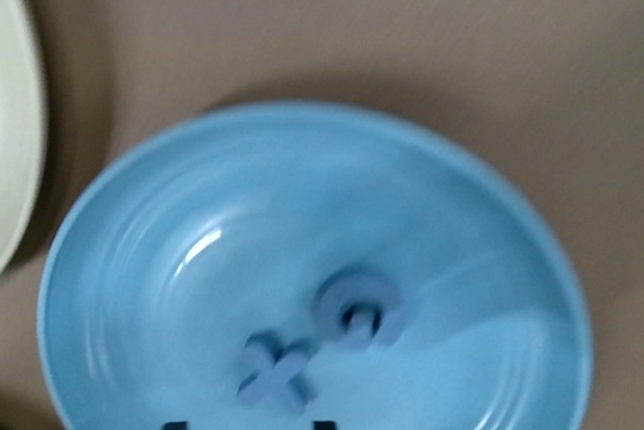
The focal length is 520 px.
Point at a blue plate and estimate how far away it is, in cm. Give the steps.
Pixel: (202, 245)
Opposite edges: (50, 389), (568, 264)
Size in the image = sqrt((568 - 50)^2 + (389 - 264)^2) = 533 px
Physical size: about 19.2 cm
Distance from the camera = focal length * physical size / size in the image = 520 * 19.2 / 533 = 18.7 cm
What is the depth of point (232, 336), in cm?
20.3
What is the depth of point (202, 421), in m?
0.219
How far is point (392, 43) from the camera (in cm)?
16.2
